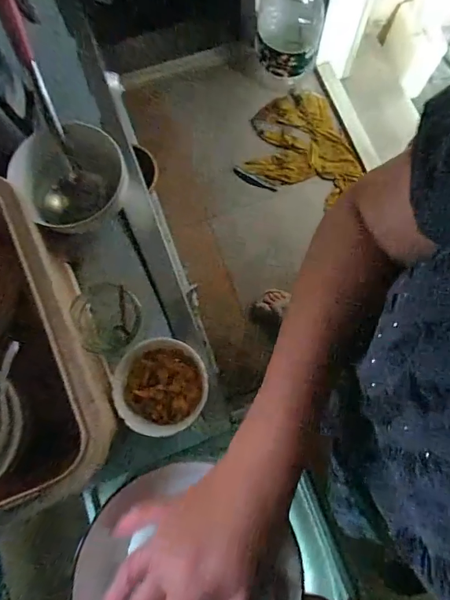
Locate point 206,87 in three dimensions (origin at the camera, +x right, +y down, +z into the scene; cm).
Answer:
(-6.6, -76.6, 143.6)

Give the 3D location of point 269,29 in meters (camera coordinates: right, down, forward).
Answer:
(0.148, -0.908, 1.308)

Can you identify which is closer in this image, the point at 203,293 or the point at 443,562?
the point at 443,562

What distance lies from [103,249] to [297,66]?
3.823 feet

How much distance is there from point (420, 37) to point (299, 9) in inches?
24.37

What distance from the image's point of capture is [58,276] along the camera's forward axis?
0.600 meters

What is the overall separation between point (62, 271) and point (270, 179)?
3.365ft

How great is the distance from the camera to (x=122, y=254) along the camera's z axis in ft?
2.070

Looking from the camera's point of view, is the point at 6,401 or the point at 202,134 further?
the point at 202,134

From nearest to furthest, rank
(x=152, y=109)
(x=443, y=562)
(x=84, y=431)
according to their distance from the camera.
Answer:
(x=443, y=562)
(x=84, y=431)
(x=152, y=109)

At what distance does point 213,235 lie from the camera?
1.442 meters

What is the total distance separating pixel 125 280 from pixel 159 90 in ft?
3.536

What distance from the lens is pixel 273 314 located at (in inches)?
50.43

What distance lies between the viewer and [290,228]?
1456 mm

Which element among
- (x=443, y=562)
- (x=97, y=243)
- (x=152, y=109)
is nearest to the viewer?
(x=443, y=562)

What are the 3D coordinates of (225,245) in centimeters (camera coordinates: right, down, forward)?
(0.4, -20.0, 146.6)

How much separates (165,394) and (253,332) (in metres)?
0.759

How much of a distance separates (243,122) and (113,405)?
123.7cm

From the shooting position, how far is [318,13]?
1273 mm

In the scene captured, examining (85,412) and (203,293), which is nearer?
(85,412)

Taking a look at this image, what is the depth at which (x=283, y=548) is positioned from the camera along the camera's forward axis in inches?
13.00

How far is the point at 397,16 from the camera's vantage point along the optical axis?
154.7cm

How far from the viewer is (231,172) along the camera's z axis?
4.747 ft
